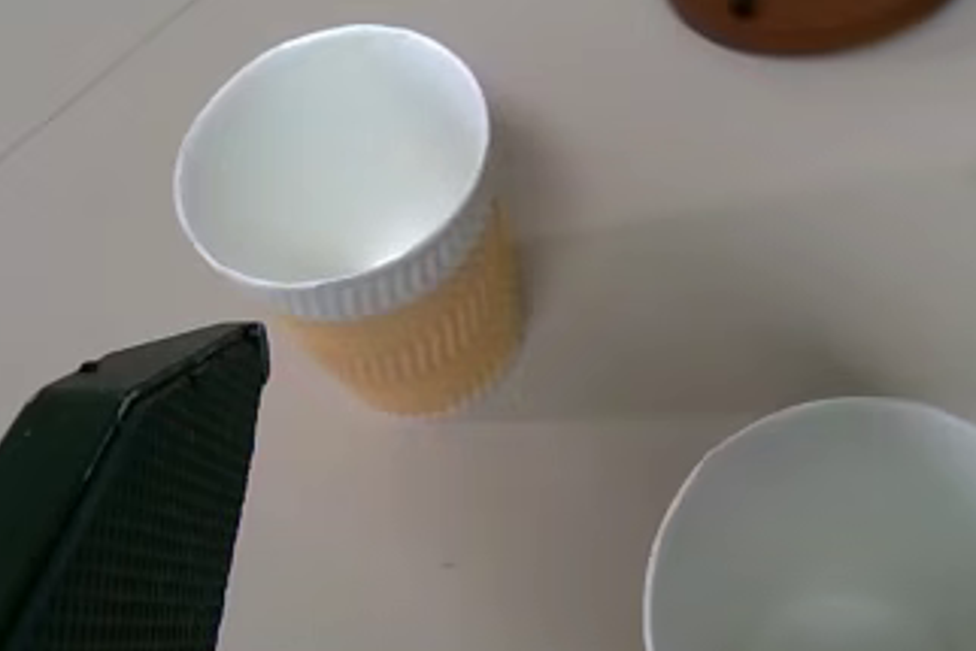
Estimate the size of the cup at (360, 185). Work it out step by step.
Actual span ≈ 9.8 cm
Endpoints: (238, 73), (519, 331)
Span in pixels = √((519 - 238)² + (331 - 73)²) = 381 px
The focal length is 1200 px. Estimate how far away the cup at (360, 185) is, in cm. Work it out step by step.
Distance = focal length · actual span / span in pixels = 1200 · 9.8 / 381 = 30.9 cm
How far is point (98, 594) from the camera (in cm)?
6.8
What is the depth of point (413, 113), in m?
0.292
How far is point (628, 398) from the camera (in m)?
0.322
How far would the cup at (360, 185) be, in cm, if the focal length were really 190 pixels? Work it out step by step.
Distance = focal length · actual span / span in pixels = 190 · 9.8 / 381 = 4.9 cm
